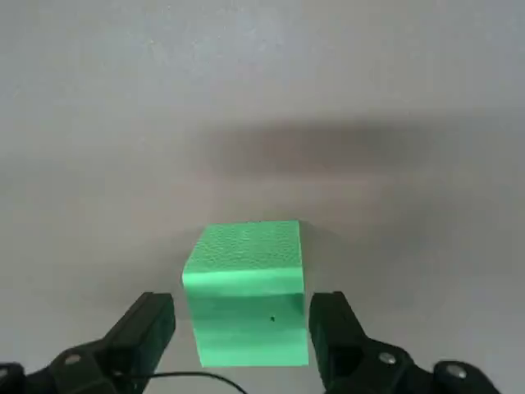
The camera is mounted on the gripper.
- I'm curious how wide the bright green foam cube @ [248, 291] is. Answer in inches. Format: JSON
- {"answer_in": 2.3}
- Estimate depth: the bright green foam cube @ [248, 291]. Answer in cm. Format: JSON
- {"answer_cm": 15.7}
